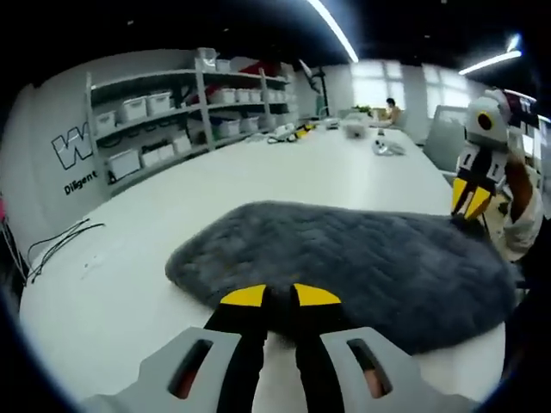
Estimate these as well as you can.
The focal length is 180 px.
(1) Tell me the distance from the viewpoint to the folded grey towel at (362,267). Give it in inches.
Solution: 5
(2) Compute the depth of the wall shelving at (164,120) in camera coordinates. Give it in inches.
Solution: 82
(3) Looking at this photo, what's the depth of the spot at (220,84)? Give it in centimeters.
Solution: 271
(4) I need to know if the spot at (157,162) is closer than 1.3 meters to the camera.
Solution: No.
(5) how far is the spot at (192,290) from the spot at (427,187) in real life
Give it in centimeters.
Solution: 45
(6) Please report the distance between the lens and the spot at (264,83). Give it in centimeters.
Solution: 296
